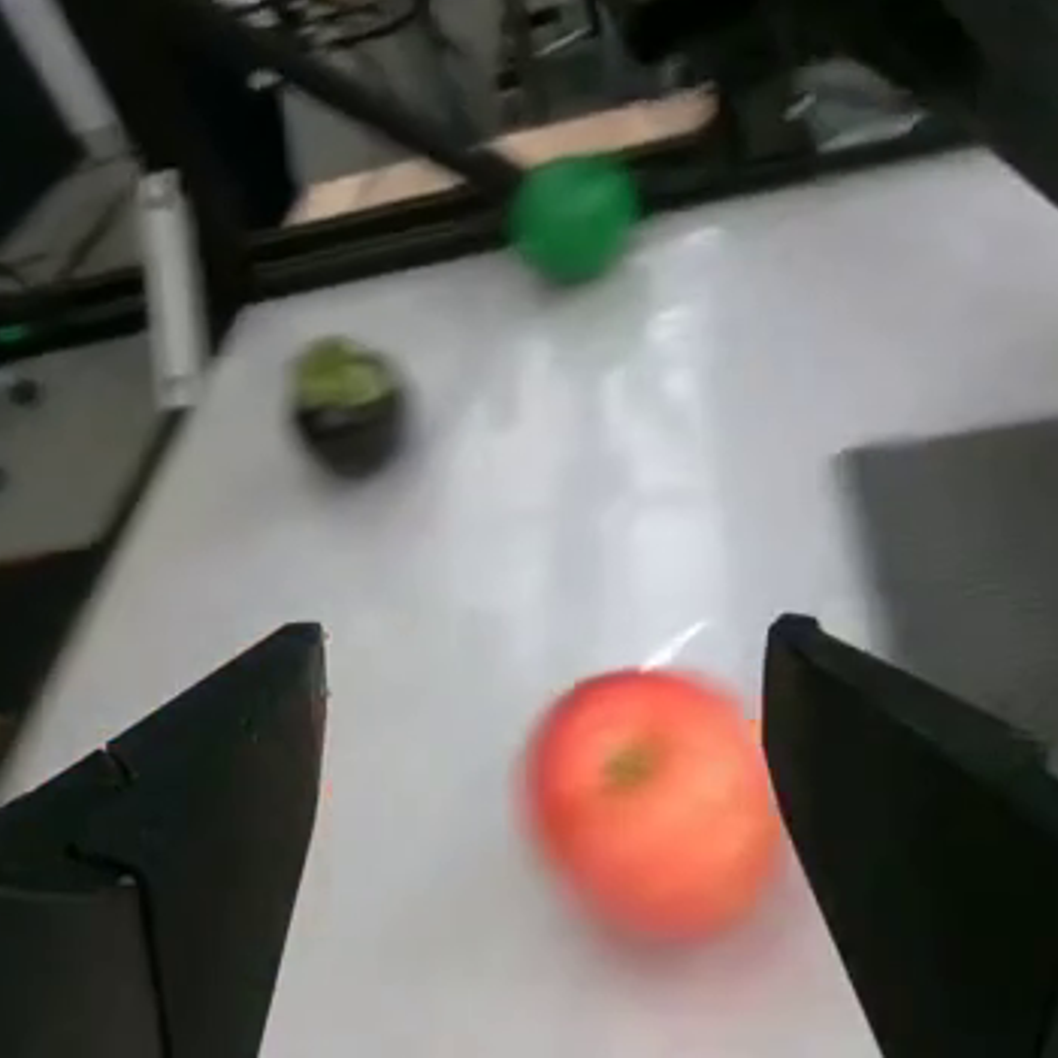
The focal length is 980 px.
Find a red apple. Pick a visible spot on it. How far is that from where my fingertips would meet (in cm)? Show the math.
Where the fingertips would meet: pixel (566, 673), depth ≈ 10.9 cm
Red apple: pixel (654, 820), depth ≈ 25.3 cm
Ahead = object depth - fingertip depth = 25.3 - 10.9 = 14.4 cm
Right of the fingertips ≈ 3.7 cm
Down from the fingertips ≈ 6.3 cm
Total distance = sqrt(ahead^2 + right^2 + down^2) = sqrt(14.4^2 + 3.7^2 + 6.3^2) = 16.1 cm
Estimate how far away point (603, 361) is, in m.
0.532
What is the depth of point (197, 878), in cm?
6.7
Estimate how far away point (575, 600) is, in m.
0.410
